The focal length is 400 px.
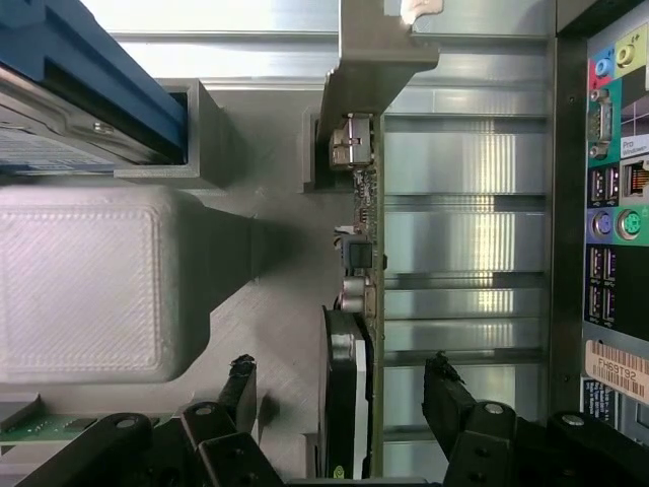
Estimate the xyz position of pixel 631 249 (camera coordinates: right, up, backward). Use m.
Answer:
(0.126, 0.000, -0.161)

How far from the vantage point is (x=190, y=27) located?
195 millimetres

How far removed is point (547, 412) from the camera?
195 millimetres

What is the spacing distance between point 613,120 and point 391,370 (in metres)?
0.15

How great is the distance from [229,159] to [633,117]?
0.17 m

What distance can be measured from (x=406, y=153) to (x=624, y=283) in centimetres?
11.1

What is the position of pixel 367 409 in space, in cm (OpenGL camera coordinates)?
(1.3, -4.9, -12.1)

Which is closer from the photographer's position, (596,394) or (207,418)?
(207,418)

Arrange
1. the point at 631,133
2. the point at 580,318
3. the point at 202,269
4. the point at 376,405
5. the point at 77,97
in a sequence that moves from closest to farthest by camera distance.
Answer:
the point at 202,269 < the point at 77,97 < the point at 376,405 < the point at 631,133 < the point at 580,318

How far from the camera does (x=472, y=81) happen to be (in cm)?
20.0

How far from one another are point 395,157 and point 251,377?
127mm

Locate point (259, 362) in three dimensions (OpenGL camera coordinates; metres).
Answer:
(-0.032, -0.057, -0.197)

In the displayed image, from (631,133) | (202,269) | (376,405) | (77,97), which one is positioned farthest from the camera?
(631,133)

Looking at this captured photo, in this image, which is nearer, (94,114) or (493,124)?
(94,114)

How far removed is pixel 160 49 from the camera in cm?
19.5

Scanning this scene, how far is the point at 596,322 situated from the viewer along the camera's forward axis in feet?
0.59

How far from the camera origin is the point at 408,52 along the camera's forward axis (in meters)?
0.07

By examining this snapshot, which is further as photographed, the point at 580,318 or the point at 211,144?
the point at 580,318

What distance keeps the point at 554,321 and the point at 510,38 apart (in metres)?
0.14

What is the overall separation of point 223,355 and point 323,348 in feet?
0.26

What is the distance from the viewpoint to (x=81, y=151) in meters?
0.13

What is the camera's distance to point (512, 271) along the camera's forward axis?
20.5 cm

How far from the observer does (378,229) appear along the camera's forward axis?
0.12 m
